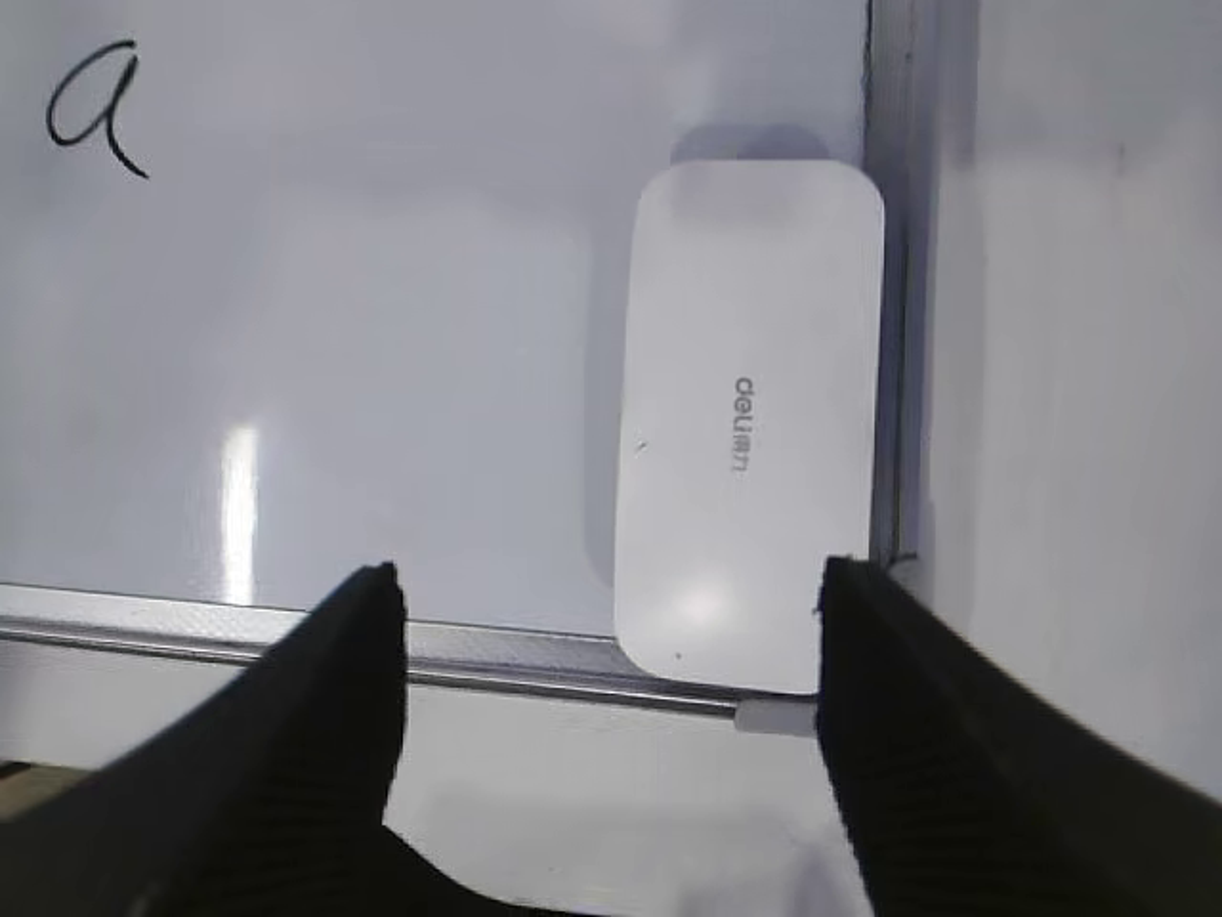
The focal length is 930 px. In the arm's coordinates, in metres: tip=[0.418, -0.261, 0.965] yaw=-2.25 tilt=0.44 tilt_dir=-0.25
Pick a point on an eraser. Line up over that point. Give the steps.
Eraser: pixel (749, 430)
Spot straight below the gripper: (686, 512)
Offset right in the picture ≈ 0.016 m
Offset up in the picture ≈ 0.020 m
Picture right, in the arm's axes = (cos(yaw), sin(yaw)) = (cos(-2.25), sin(-2.25)) = (-0.628, -0.778)
Picture up, in the arm's axes = (-sin(yaw), cos(yaw)) = (0.778, -0.628)
Move = offset right × picture right + offset up × picture up = 0.016 × (-0.628, -0.778) + 0.020 × (0.778, -0.628) = (0.006, -0.025) m
Goal = tip + move = (0.418, -0.261) + (0.006, -0.025) = (0.424, -0.286) m
Distance to move = √(0.006² + (-0.025)²) = 0.026 m
Lined up before the move (within 0.02 m)? 0.026 ≥ 0.02, so no
